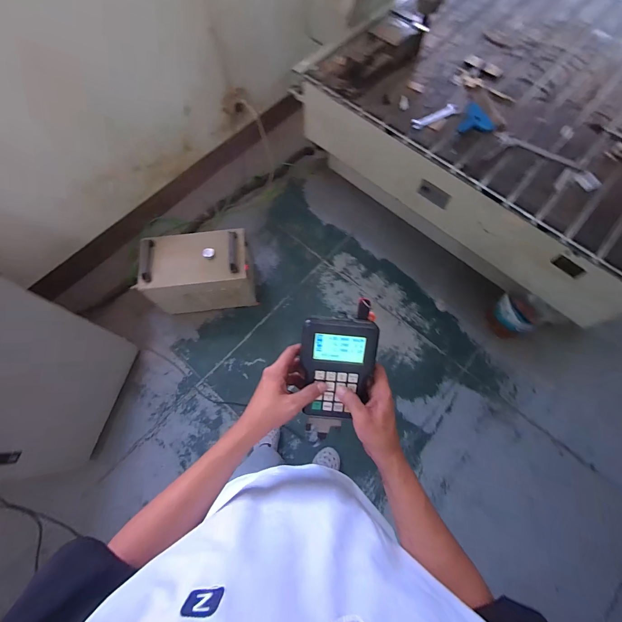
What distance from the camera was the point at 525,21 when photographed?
138.0 centimetres

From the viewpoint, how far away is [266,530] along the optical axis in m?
0.334

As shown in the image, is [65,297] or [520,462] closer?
[520,462]

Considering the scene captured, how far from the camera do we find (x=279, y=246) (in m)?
1.890

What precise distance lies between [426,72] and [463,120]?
1.045ft

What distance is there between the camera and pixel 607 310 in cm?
103.8

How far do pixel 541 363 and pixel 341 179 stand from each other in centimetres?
147.8

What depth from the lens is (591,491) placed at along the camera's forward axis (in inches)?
55.16

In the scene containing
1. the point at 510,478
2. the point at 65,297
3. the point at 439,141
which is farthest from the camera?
the point at 65,297

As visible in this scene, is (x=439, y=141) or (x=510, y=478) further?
(x=510, y=478)

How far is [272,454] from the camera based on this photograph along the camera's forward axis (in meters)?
1.341

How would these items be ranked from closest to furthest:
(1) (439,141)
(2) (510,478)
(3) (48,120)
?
(1) (439,141) < (3) (48,120) < (2) (510,478)

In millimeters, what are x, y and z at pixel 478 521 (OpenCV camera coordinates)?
(754, 950, 1428)

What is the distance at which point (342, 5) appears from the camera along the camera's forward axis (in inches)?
51.47

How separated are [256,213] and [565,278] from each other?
151.5 centimetres

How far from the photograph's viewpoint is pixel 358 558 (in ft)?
1.034

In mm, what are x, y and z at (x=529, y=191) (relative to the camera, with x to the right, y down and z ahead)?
(698, -381, 1012)

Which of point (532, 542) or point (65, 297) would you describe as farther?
point (65, 297)

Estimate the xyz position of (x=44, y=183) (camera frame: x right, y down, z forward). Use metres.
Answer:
(-1.228, -0.587, 1.454)

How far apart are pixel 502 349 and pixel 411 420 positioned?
584mm

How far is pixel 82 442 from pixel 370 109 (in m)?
1.734

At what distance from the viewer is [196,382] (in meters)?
1.557

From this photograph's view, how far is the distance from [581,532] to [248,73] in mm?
2712
